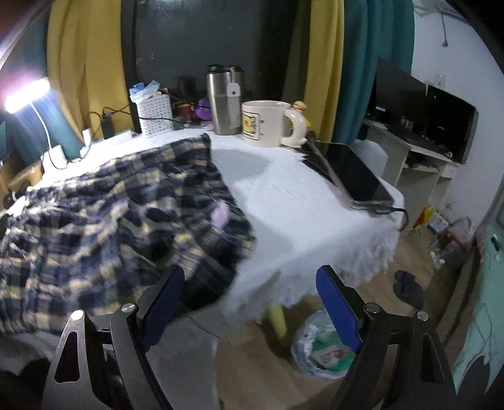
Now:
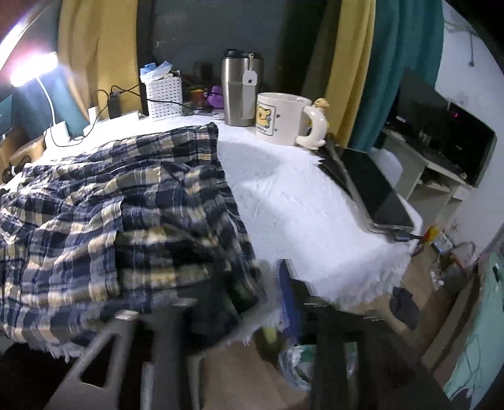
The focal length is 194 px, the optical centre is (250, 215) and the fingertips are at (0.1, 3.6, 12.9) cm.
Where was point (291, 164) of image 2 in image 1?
[278, 162]
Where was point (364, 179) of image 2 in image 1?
[344, 166]
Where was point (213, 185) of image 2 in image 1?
[212, 186]
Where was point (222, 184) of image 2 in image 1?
[220, 184]
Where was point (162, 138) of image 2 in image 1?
[164, 151]
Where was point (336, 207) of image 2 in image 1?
[321, 193]
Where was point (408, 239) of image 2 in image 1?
[389, 211]
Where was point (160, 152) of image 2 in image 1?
[164, 162]
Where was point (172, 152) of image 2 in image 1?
[174, 161]
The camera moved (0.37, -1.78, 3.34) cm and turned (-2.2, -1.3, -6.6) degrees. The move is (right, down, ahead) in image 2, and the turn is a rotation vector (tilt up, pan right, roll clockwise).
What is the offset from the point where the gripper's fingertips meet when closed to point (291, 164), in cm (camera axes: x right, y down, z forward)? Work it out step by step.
Match in image 1: (278, 162)
Lens distortion: small
Without the rotation = (278, 162) rotated by (2.2, 1.3, 6.6) degrees = (289, 158)
Shift in y = 158 − 164 = -6 px, too small to triangulate
Depth by eye ≈ 26.4 cm
Right of the camera ≈ 5.8 cm
Down from the camera ≈ -7.2 cm
Offset = (right, down, depth) − fingertips = (5.8, -7.2, 26.4) − (0.1, 3.6, 12.9) = (5.7, -10.8, 13.5) cm
Would the fingertips close on that exact spot? no
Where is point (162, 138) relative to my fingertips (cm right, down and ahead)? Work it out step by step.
Match in image 1: (164, 151)
Lens distortion: too large to triangulate
Depth by eye ≈ 20.7 cm
Right of the camera ≈ -10.7 cm
Down from the camera ≈ -9.4 cm
Offset = (right, down, depth) − fingertips = (-10.7, -9.4, 20.7) − (0.1, 3.6, 12.9) = (-10.8, -13.0, 7.8) cm
Would the fingertips close on that exact spot? no
